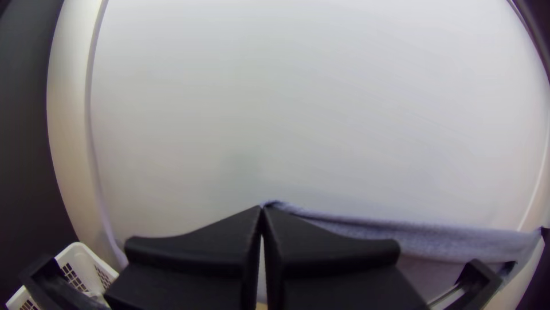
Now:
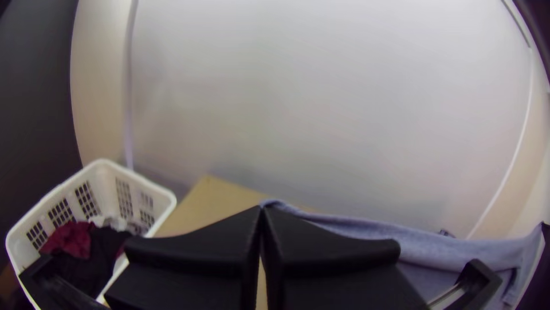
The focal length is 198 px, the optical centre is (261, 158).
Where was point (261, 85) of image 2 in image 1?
[247, 194]
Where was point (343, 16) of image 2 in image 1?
[365, 86]
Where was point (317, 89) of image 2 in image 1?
[323, 200]
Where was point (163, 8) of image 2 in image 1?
[122, 75]
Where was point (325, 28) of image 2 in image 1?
[338, 109]
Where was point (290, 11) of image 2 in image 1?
[285, 82]
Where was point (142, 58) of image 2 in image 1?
[109, 138]
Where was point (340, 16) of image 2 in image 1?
[361, 87]
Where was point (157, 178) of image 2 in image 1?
hidden
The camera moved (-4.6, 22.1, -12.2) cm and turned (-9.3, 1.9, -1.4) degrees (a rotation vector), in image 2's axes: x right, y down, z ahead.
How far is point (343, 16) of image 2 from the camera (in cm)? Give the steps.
Match in image 1: (365, 86)
Lens distortion: too large to triangulate
Depth: about 40.9 cm
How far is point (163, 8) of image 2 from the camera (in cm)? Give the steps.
Match in image 1: (122, 75)
Lens distortion: too large to triangulate
Depth: about 47.0 cm
